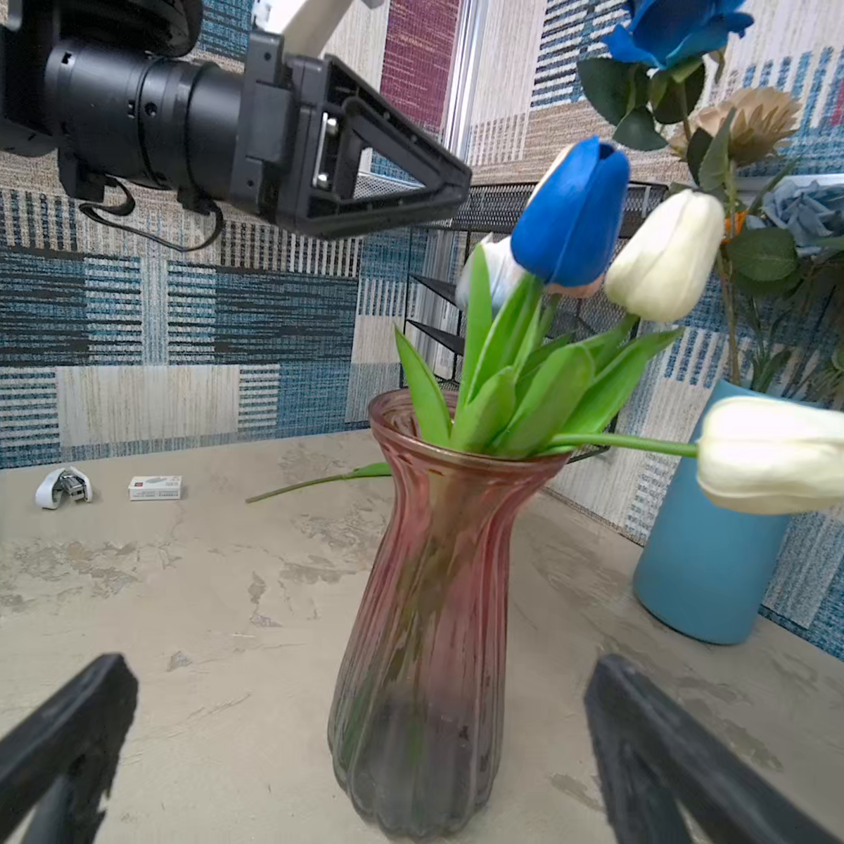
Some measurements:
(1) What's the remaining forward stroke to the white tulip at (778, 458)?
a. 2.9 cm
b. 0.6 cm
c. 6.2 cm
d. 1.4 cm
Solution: c
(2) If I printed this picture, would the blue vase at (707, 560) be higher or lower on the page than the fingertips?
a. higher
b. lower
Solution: a
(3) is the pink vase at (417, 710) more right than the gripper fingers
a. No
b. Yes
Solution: b
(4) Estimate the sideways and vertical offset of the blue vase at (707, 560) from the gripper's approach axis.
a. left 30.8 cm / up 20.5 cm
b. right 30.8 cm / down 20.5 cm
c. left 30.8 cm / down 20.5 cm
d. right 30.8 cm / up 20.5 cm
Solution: b
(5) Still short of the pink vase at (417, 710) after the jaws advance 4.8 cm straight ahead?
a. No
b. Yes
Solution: b
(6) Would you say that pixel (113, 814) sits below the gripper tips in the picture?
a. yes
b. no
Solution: a
